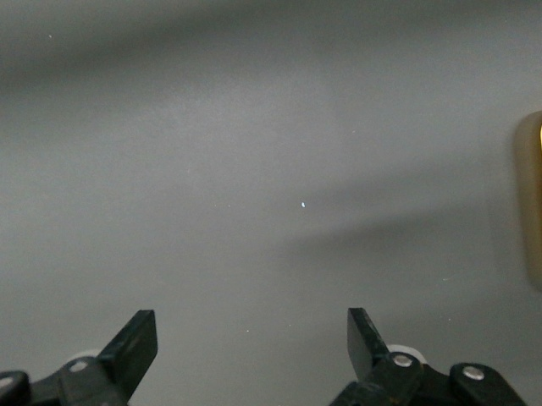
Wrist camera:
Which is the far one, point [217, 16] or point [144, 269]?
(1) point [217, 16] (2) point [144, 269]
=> (2) point [144, 269]
